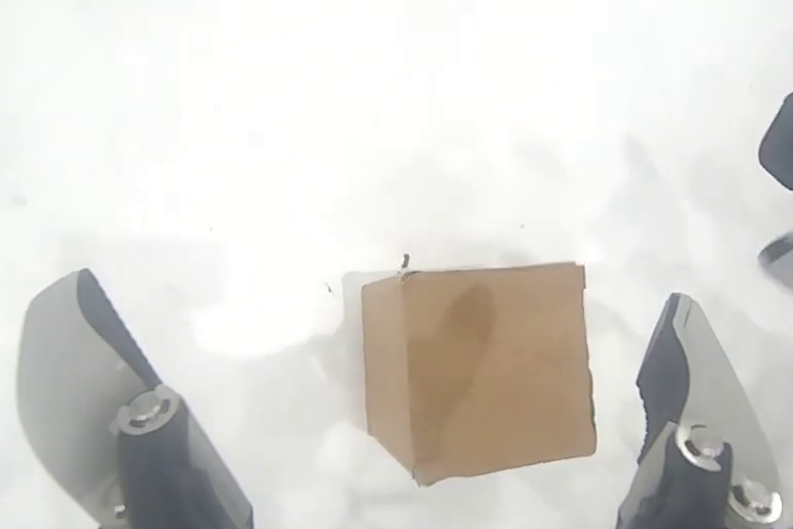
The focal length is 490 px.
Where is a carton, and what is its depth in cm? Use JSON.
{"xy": [477, 374], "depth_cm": 19.1}
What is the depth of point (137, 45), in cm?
23.5
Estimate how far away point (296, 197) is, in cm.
25.5
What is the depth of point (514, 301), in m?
0.197
